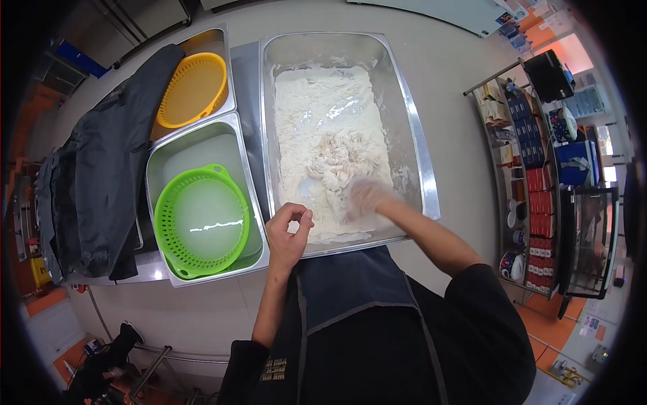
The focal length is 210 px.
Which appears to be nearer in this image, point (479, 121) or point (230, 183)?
point (230, 183)

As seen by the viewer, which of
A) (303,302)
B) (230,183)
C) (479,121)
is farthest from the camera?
(479,121)

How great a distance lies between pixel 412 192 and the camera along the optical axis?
44.3cm

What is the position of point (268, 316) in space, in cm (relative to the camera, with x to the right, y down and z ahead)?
(-10.3, 20.0, 34.5)

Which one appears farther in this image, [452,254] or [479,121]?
[479,121]

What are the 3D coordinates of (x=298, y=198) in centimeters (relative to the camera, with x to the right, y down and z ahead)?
(-6.2, -2.7, 52.1)

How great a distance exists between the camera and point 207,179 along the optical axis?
16.60 inches

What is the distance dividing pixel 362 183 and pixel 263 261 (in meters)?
0.256

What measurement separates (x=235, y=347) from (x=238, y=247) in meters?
0.210

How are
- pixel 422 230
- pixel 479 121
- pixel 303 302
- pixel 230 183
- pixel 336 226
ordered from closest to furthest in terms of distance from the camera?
pixel 303 302 → pixel 422 230 → pixel 230 183 → pixel 336 226 → pixel 479 121

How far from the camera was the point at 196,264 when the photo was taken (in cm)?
39.1

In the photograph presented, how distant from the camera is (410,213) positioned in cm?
35.9

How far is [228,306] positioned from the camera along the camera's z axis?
4.408 feet

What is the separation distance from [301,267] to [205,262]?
0.235 meters

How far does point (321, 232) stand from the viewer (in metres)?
0.498

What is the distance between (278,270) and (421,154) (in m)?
0.515

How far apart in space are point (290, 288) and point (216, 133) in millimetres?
363

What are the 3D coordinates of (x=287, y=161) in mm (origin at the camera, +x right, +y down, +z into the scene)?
(-90, -121, 512)

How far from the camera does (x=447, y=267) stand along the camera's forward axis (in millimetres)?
322

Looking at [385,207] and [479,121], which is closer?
[385,207]

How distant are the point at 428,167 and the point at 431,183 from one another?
0.049 metres

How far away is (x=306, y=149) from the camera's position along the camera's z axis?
0.522 meters

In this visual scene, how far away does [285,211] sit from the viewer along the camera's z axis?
321mm
